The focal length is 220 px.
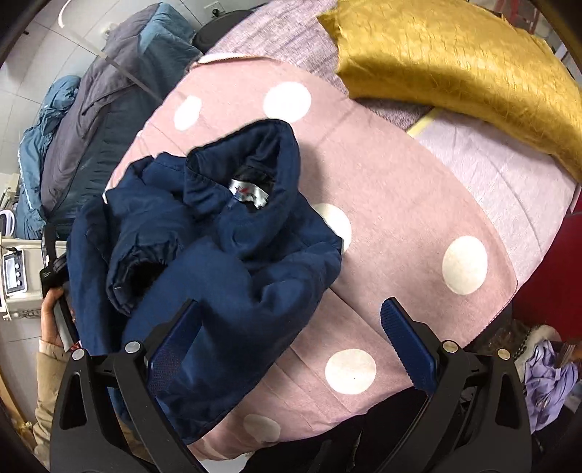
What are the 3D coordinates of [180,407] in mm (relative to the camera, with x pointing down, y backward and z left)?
(137, -122, 87)

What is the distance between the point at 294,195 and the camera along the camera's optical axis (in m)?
0.20

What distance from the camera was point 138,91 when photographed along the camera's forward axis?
0.52m

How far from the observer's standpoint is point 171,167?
0.886ft

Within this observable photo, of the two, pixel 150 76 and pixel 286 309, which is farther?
pixel 150 76

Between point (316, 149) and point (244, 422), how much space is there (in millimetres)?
439

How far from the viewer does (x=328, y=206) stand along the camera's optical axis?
250 mm

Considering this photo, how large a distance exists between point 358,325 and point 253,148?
24.0 centimetres

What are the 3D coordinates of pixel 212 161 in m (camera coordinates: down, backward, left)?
(-0.086, -0.236, 0.088)

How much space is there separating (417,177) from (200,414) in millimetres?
327

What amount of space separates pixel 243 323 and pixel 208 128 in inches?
11.88

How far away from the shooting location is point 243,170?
9.78 inches

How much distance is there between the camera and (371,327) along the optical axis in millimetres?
236

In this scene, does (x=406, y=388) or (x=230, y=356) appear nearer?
(x=230, y=356)

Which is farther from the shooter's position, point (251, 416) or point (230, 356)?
point (251, 416)

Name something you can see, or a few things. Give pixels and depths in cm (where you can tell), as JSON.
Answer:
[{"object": "pink sheet", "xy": [401, 218], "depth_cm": 22.9}, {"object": "crumpled navy jacket", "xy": [224, 275], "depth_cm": 13.0}, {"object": "mauve cover", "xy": [502, 182]}, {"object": "gold cloth", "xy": [454, 61]}]

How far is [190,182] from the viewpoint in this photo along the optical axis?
234mm

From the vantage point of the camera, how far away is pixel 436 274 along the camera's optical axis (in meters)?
0.22
